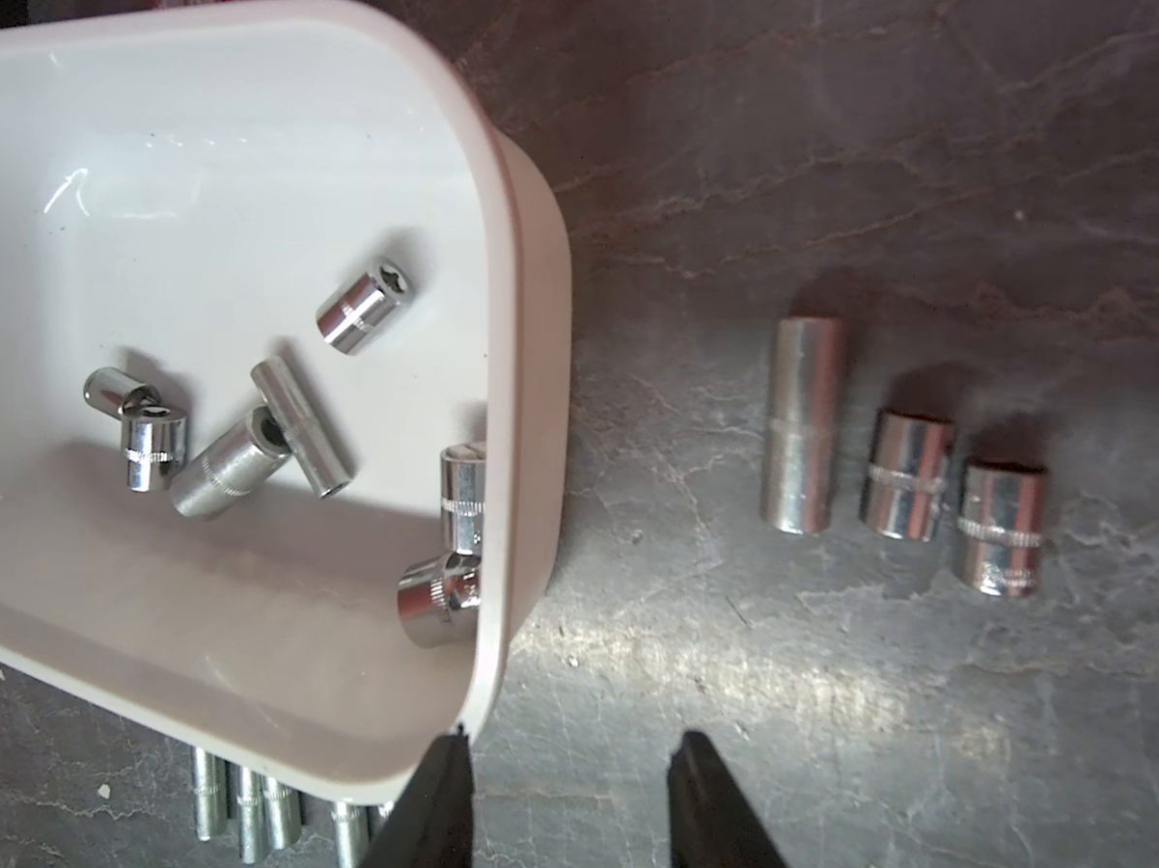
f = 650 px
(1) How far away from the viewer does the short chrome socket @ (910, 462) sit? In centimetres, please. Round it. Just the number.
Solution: 14
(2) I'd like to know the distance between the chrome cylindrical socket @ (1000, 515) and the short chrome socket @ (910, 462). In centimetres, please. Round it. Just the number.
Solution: 2
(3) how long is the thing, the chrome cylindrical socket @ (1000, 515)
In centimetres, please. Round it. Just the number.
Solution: 3
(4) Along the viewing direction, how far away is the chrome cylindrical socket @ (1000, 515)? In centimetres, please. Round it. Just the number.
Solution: 14
